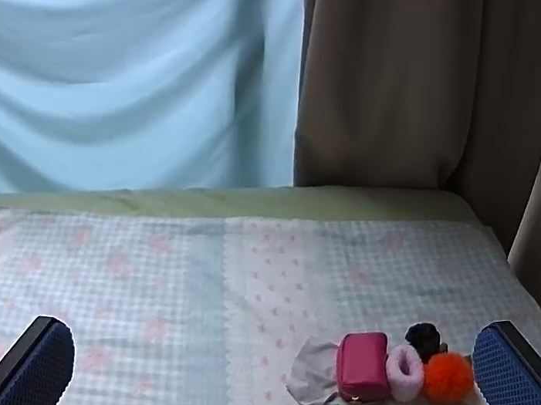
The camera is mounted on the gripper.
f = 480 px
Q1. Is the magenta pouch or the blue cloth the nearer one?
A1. the magenta pouch

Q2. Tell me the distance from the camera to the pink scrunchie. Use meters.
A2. 0.605 meters

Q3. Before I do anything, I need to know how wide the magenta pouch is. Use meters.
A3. 0.068 meters

